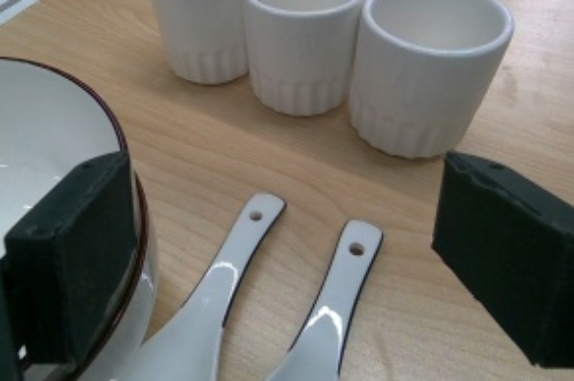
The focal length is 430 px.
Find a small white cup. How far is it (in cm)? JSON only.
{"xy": [437, 26], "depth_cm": 21.6}
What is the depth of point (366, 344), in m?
0.163
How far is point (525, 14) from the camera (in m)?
0.303
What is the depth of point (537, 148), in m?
0.221
